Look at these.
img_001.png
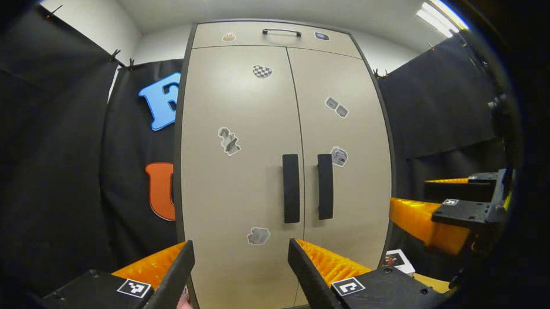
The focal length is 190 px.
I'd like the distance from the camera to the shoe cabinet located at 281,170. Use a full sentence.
From the lens, the shoe cabinet located at 281,170 is about 35.9 centimetres away.

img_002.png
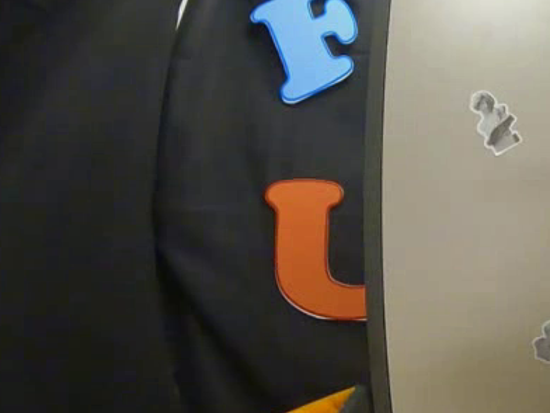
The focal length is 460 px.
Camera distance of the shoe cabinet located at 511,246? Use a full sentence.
The scene depth at the shoe cabinet located at 511,246 is 31.6 centimetres.

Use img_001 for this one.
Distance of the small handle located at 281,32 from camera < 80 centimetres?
Yes

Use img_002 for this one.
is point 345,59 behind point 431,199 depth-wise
Yes

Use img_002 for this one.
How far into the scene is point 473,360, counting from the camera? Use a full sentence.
Point 473,360 lies at roughly 32.4 centimetres from the camera.

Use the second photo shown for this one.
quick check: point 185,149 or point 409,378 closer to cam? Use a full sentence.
The nearer to the camera, of point 185,149 and point 409,378, is point 409,378.

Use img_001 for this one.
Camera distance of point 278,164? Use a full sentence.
Point 278,164 lies at roughly 36.0 centimetres from the camera.

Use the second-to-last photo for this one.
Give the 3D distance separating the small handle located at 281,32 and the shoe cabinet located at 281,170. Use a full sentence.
The 3D distance between the small handle located at 281,32 and the shoe cabinet located at 281,170 comes to 43.8 centimetres.

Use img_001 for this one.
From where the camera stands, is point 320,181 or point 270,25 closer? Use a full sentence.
Of point 320,181 and point 270,25, the one in front from the camera's view is point 320,181.

